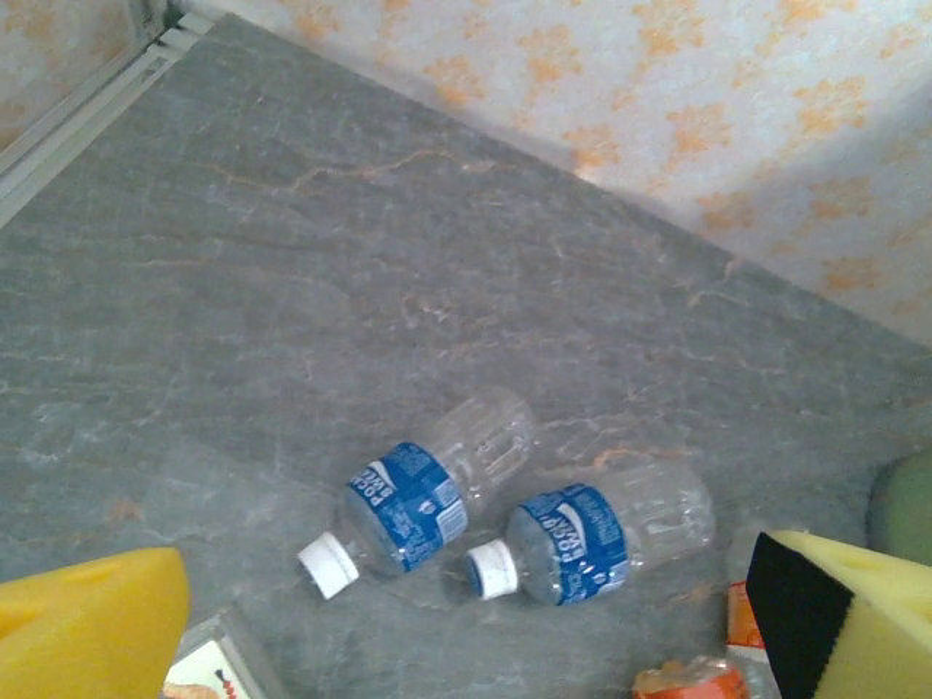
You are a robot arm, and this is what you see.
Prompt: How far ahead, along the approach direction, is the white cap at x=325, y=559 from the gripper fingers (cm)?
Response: around 15.5 cm

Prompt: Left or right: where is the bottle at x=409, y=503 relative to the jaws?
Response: left

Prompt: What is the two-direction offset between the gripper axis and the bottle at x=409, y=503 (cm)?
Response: 3.1 cm left, then 13.8 cm down

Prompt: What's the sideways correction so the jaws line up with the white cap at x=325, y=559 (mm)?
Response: 75 mm left

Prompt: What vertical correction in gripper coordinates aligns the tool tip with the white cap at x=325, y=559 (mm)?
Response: 160 mm down

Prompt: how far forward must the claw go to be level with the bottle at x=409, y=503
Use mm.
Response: around 175 mm

